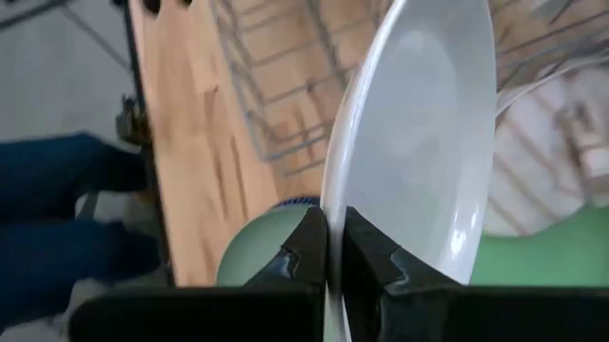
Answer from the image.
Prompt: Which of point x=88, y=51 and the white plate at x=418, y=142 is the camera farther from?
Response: The farther one is point x=88, y=51.

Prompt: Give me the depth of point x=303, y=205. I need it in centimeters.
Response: Maybe 39.3 cm.

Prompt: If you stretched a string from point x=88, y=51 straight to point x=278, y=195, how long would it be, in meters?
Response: It comes to 1.653 m.

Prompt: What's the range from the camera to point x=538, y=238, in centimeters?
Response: I'd estimate 35.0 cm.

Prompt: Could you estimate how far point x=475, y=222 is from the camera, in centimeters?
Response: Around 18.5 cm.

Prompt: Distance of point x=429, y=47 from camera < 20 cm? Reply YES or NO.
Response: YES

